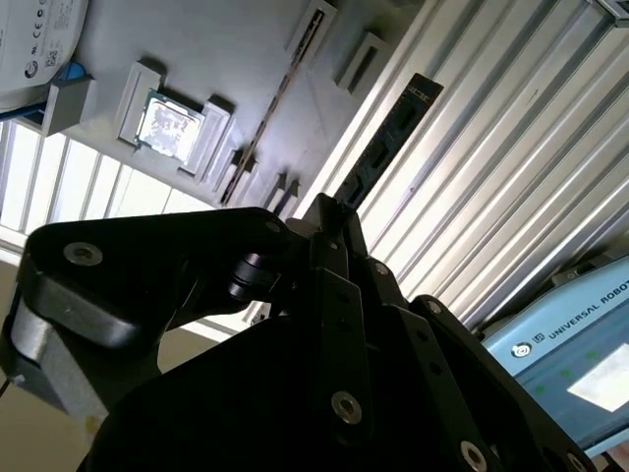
The ram at pixel (392, 133) or the ribbed table at pixel (511, 147), which one's closer? Going with the ram.
The gray holder at pixel (217, 126) or the spot at pixel (468, 227), which one's closer? Going with the gray holder at pixel (217, 126).
The spot at pixel (544, 105) or the spot at pixel (447, 424), which one's closer? Going with the spot at pixel (447, 424).
The spot at pixel (256, 132) or the spot at pixel (435, 235), which one's closer? Going with the spot at pixel (256, 132).
camera to the spot at pixel (536, 208) distance pls 30.5cm, roughly.
From this vantage point, how far off is the spot at pixel (47, 146)? Around 27.5cm.
